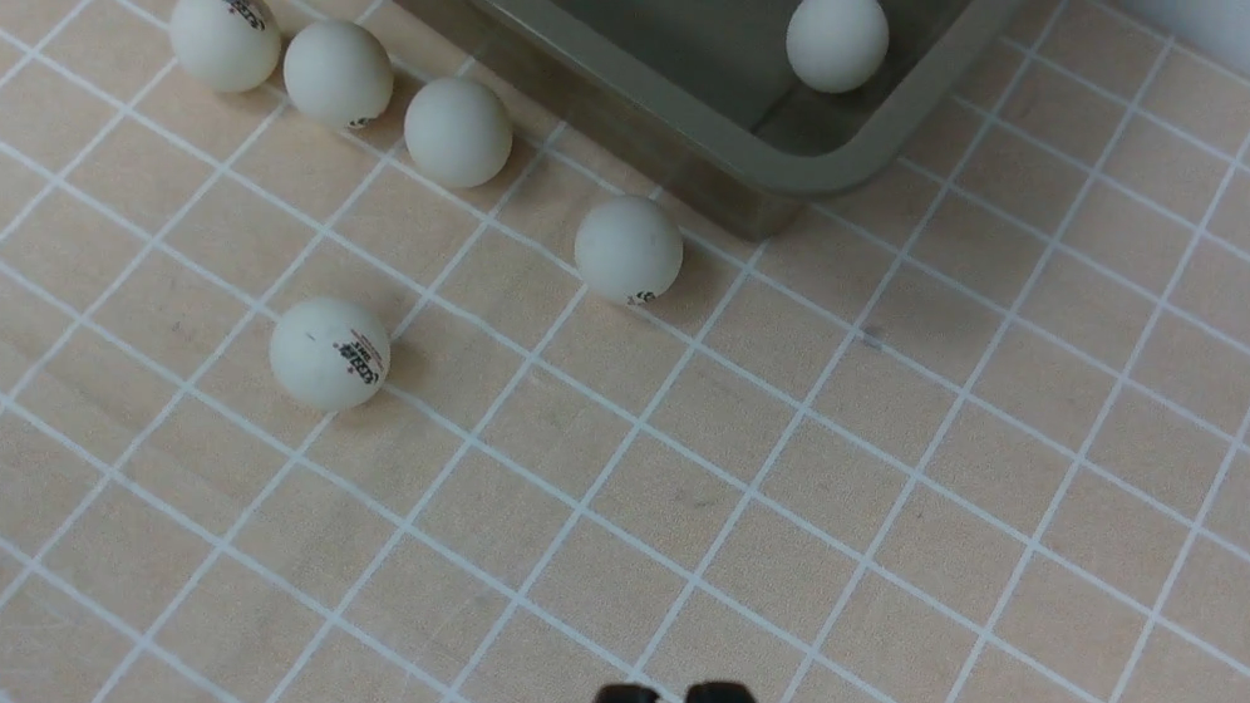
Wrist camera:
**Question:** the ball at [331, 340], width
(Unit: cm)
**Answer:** 3.9 cm

